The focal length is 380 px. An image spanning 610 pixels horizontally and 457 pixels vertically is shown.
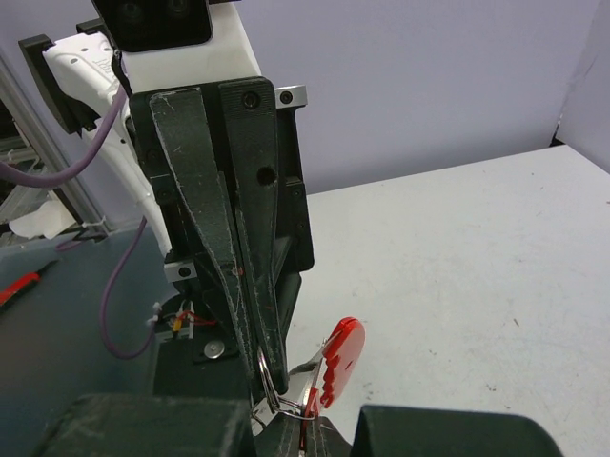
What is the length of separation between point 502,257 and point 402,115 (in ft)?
1.121

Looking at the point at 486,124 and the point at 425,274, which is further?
the point at 486,124

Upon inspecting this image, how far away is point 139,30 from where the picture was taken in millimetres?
144

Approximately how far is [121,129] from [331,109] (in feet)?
1.355

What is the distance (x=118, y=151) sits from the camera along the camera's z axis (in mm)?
454

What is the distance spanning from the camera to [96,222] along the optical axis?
731mm

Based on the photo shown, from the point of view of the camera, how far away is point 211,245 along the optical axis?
0.133 metres

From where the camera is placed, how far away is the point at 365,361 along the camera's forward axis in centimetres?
49.0

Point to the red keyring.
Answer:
(343, 360)

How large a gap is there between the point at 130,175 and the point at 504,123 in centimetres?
75.5

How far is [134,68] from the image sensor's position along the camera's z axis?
0.150 meters

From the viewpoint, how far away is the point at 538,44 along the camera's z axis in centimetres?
70.3

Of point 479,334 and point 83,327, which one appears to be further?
point 83,327

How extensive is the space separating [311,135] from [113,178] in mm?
386

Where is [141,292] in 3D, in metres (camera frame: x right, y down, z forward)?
(-0.273, 0.111, 0.630)

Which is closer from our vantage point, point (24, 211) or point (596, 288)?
point (596, 288)

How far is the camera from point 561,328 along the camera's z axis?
0.486 meters

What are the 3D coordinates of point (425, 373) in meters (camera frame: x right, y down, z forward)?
(0.154, 0.184, 0.468)
